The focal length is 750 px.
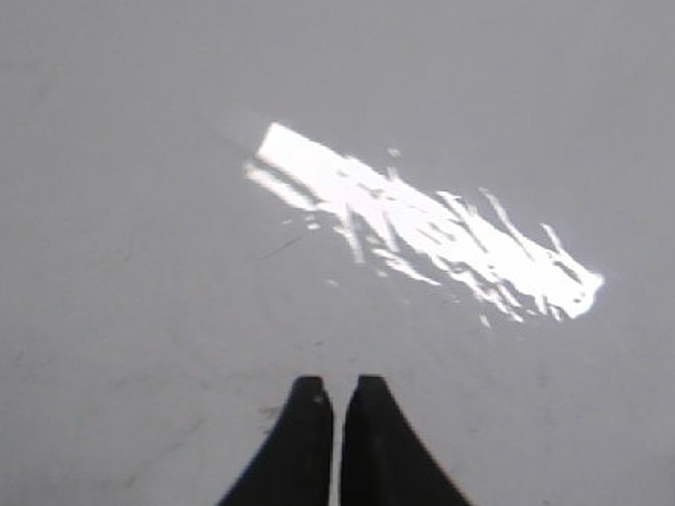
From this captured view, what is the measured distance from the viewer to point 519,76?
1.086ft

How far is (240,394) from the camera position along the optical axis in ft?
0.835

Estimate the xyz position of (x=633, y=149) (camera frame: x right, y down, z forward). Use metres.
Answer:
(0.138, -0.048, 0.348)

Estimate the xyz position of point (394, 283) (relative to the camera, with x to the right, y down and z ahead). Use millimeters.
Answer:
(22, 11, 284)

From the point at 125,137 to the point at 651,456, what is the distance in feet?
0.792

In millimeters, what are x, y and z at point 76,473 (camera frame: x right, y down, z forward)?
(-78, 66, 231)

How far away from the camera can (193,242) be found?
258mm

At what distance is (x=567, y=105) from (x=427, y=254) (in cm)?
10.7

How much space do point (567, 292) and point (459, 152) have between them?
74 mm

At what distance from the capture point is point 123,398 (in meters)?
0.240

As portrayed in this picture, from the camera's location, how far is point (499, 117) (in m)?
0.321

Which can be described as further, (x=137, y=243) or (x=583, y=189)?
(x=583, y=189)

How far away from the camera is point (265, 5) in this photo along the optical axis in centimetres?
28.9

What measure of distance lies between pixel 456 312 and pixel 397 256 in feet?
0.105

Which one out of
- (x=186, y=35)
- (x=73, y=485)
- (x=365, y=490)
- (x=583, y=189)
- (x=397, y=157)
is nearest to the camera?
(x=365, y=490)

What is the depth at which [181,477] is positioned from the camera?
9.53 inches

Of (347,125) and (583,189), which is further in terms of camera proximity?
(583,189)

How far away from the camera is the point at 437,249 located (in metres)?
0.294

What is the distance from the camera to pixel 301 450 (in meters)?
0.090

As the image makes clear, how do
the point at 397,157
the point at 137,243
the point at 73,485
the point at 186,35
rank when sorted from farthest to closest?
the point at 397,157
the point at 186,35
the point at 137,243
the point at 73,485

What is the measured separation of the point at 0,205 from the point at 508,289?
0.189 meters

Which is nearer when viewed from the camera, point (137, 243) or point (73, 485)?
point (73, 485)

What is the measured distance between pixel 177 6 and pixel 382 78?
85 millimetres
